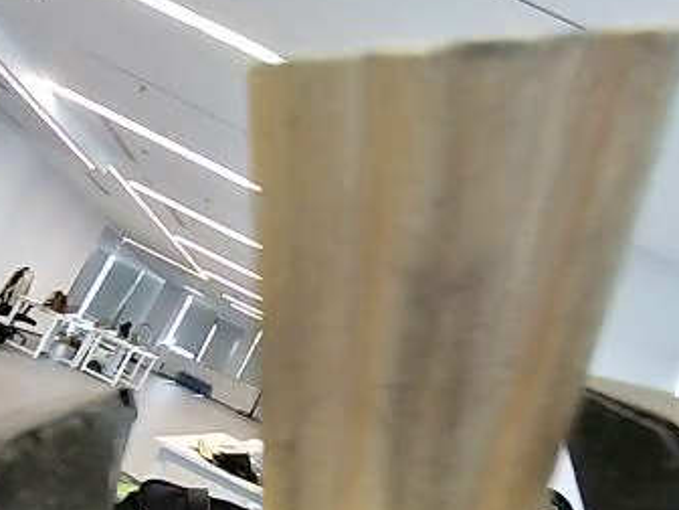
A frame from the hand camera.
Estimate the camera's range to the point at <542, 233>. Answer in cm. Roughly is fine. 6 cm.
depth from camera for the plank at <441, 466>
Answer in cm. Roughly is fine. 7 cm.
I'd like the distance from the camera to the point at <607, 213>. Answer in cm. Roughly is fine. 7 cm.
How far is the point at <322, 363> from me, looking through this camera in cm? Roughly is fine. 7 cm.
